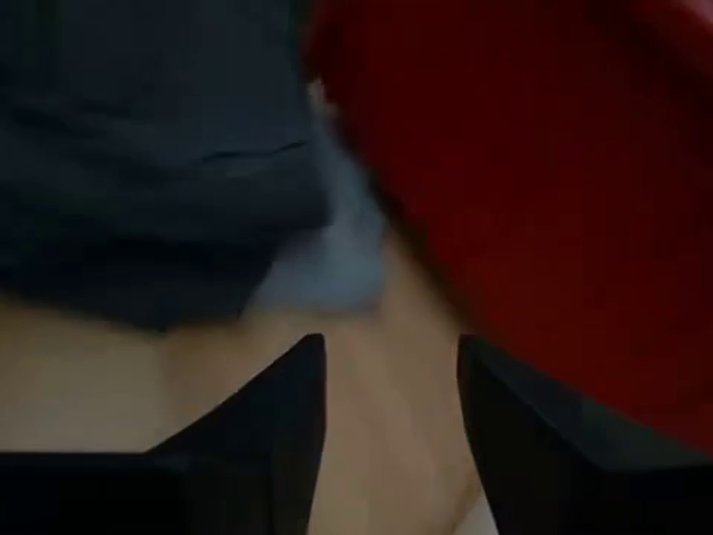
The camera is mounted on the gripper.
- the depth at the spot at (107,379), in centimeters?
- 25.8 cm.
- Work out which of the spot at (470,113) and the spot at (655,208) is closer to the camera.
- The spot at (655,208).
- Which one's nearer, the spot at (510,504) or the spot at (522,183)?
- The spot at (510,504).
